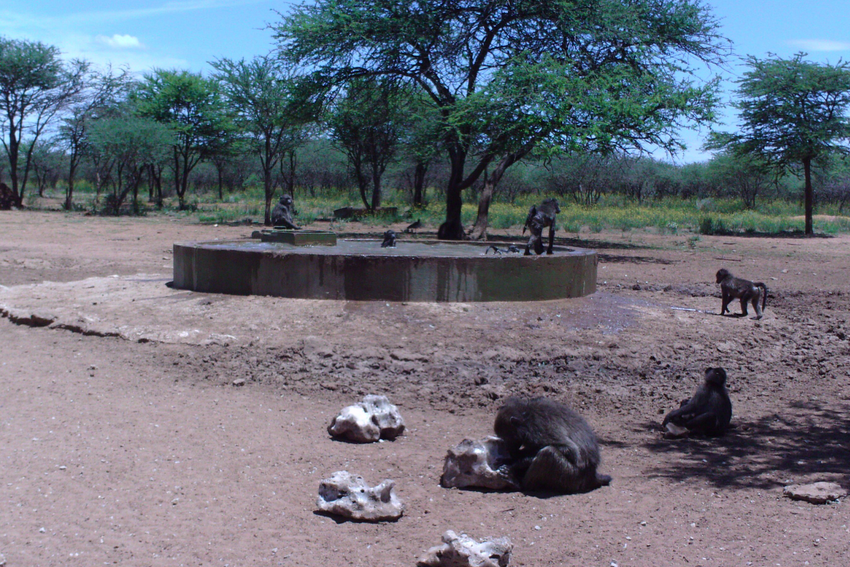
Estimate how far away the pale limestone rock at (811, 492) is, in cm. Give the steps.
Opposite edges: (786, 496), (844, 489)
True size ≈ 33.7 cm
Apparent size = sqrt((844 - 786)^2 + (496 - 489)^2) = 58 px
Focal length ≈ 830 px
Distance = focal length * true size / apparent size = 830 * 33.7 / 58 = 482.3 cm
